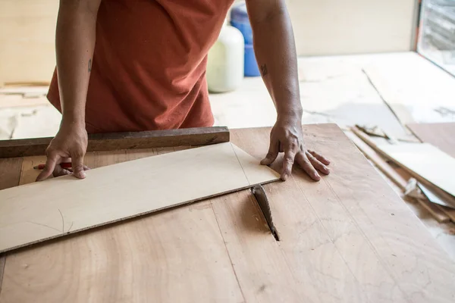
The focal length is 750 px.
(1) how far away is the blue container at (250, 62) from the camera in this shot
I need it in m. Answer in a sentence.
Solution: The range from the camera to the blue container at (250, 62) is 4.87 metres.
